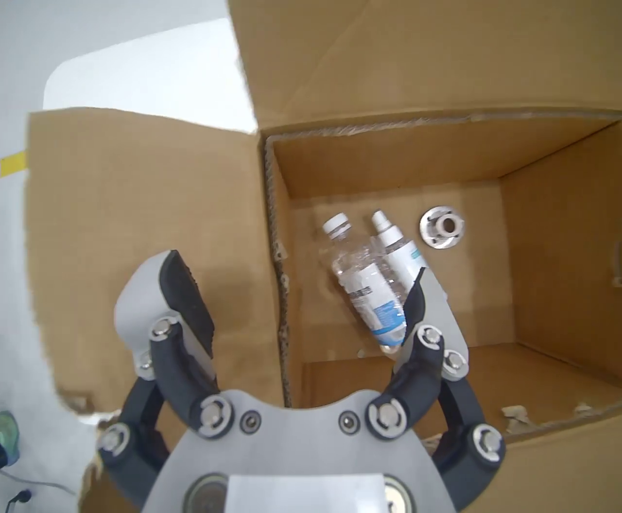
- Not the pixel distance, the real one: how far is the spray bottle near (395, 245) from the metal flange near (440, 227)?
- 2.8 inches
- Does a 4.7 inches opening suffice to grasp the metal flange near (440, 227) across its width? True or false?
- True
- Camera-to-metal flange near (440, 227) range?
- 11.6 inches
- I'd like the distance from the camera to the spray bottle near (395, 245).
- 11.1 inches
